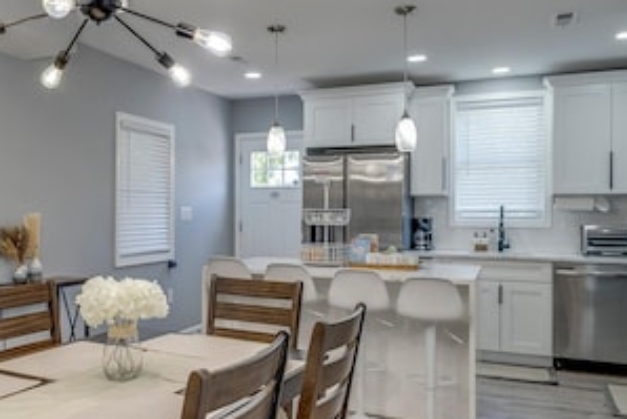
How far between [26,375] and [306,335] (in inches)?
93.2

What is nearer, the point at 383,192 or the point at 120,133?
the point at 120,133

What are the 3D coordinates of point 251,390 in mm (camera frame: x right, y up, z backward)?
(-141, -391, -1324)

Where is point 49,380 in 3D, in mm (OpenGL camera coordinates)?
(-864, -556, -1891)

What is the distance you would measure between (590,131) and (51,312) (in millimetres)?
4932

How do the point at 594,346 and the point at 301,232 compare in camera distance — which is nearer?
the point at 594,346

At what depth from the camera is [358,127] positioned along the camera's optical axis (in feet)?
19.9

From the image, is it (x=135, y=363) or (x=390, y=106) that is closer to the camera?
(x=135, y=363)

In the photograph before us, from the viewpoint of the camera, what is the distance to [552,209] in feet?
20.0

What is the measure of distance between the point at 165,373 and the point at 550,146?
189 inches

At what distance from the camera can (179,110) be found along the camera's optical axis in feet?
19.5

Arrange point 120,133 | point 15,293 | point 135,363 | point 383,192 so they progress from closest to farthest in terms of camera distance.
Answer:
point 135,363, point 15,293, point 120,133, point 383,192

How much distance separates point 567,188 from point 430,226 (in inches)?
49.8

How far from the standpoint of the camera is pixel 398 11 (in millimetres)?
4133

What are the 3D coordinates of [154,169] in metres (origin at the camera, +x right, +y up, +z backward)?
(-1.48, 0.37, -5.50)

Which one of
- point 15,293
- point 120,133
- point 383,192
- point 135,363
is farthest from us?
point 383,192

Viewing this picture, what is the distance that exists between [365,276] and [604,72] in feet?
11.1

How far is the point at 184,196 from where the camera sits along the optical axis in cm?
596

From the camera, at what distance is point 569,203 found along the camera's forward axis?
20.0 ft

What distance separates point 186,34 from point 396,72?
4.14 m

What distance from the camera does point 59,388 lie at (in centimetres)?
179

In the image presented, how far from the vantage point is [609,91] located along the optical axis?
226 inches

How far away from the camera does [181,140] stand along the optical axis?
596 cm
